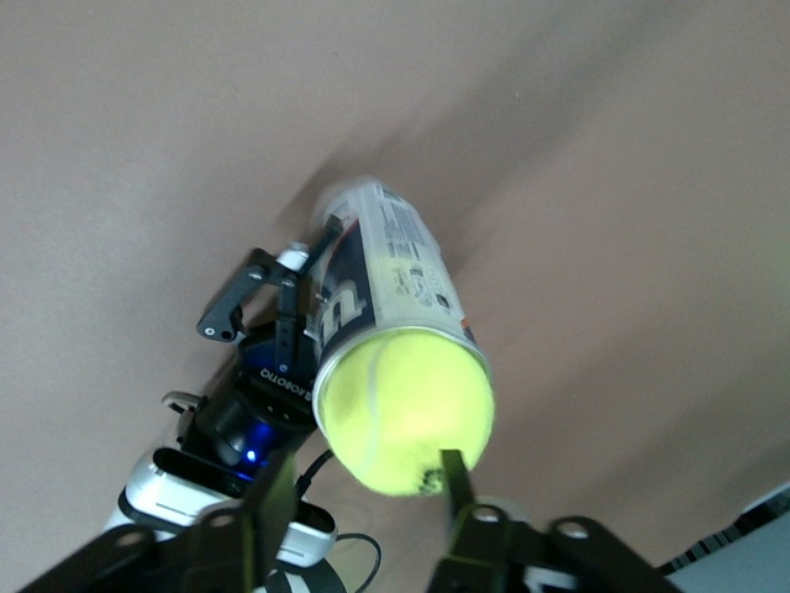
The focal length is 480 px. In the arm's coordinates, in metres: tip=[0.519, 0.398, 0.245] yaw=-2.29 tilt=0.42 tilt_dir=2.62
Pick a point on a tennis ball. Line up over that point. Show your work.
Tennis ball: at (405, 415)
Where the gripper would land: (364, 439)
Offset right in the picture ≈ 0.015 m
Offset up in the picture ≈ 0.009 m
Picture right, in the arm's axes = (cos(yaw), sin(yaw)) = (cos(-2.29), sin(-2.29)) = (-0.659, -0.752)
Picture up, in the arm's axes = (-sin(yaw), cos(yaw)) = (0.752, -0.659)
Move = offset right * picture right + offset up * picture up = 0.015 * (-0.659, -0.752) + 0.009 * (0.752, -0.659) = (-0.003, -0.017) m
Target = tip + move = (0.519, 0.398) + (-0.003, -0.017) = (0.516, 0.381) m
Distance to move = sqrt((-0.003)^2 + (-0.017)^2) = 0.017 m
Already lined up (within 0.02 m)? 0.017 < 0.02, so yes
